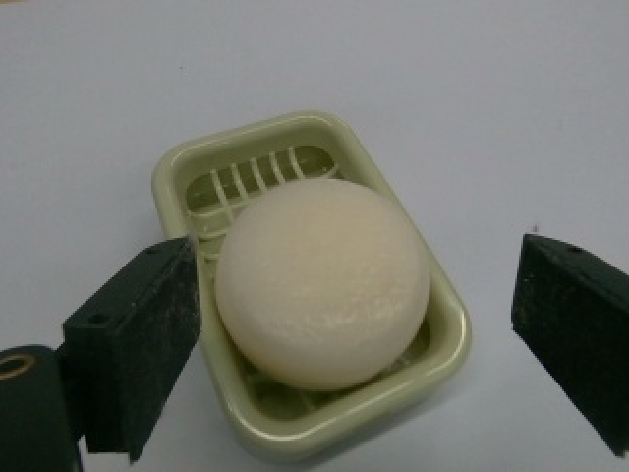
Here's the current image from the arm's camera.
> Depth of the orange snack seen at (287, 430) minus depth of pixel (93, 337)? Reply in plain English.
I can't spot any orange snack.
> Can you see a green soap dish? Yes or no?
Yes.
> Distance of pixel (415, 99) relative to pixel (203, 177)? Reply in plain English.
Straight line: 0.132 metres.
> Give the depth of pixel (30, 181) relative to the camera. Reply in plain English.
0.194 metres.
